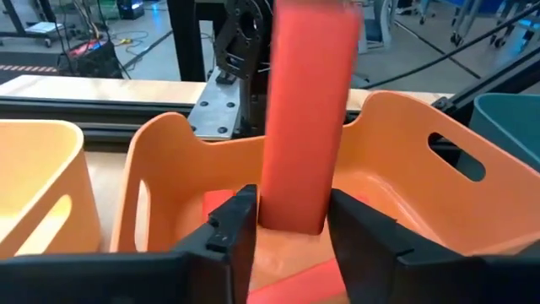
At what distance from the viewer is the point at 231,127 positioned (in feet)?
0.881

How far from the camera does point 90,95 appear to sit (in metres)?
0.377

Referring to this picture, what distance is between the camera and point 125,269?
0.034 m

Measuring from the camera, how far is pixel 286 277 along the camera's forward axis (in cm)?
17.2

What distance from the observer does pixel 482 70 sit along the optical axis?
2.682 metres

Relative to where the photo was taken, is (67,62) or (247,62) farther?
(67,62)

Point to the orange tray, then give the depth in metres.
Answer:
(405, 127), 0.211 metres

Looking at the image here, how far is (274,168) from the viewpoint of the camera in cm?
9.4

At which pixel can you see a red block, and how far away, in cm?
(308, 111), 8.7 cm

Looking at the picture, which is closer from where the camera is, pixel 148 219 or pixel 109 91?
pixel 148 219

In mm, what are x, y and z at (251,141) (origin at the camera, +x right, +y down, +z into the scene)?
(-15, -10, 205)

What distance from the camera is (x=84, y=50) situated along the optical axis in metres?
1.886

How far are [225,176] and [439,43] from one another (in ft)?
12.132

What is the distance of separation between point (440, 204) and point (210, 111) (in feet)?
0.743

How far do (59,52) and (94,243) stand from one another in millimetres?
3710

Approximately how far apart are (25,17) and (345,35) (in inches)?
179.83

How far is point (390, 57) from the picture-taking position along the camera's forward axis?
2.936 metres

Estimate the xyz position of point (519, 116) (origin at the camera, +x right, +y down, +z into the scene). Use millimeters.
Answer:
(202, -32, 221)

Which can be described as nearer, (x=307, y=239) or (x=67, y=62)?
(x=307, y=239)
